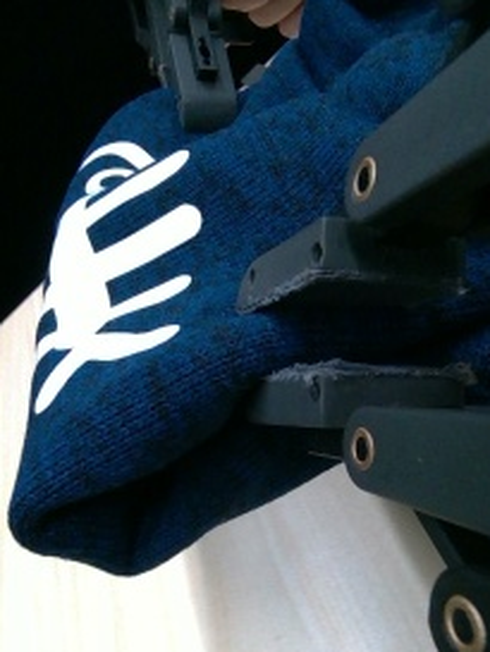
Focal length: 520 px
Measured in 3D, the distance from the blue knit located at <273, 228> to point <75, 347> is 0.06m.
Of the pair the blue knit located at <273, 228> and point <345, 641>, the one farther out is point <345, 641>.
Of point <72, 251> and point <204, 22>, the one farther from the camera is point <204, 22>.
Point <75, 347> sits 0.12m from the camera.
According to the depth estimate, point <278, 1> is 0.27m from the camera.
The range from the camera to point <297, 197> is 0.14m.
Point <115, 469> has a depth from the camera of 0.09m.
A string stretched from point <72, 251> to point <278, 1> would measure 0.18m.
